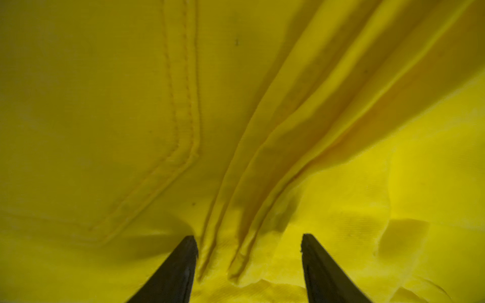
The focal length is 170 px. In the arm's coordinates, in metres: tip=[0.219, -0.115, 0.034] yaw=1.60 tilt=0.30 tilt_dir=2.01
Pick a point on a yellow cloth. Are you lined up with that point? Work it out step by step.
Yellow cloth: pixel (245, 124)
Where the gripper would land: (243, 244)
Error right in the image: about 0.002 m
Error up in the image: about 0.063 m
Image right, in the arm's axes = (cos(yaw), sin(yaw)) = (cos(1.60), sin(1.60)) = (-0.029, 1.000)
Image up, in the arm's axes = (-sin(yaw), cos(yaw)) = (-1.000, -0.029)
Move = error right * image right + error up * image up = 0.002 * (-0.029, 1.000) + 0.063 * (-1.000, -0.029) = (-0.063, 0.000) m
New position = tip + move = (0.219, -0.115) + (-0.063, 0.000) = (0.156, -0.115) m
Distance to move = sqrt((-0.063)^2 + 0.000^2) = 0.063 m
Lined up (within 0.02 m)? 0.063 >= 0.02, so no
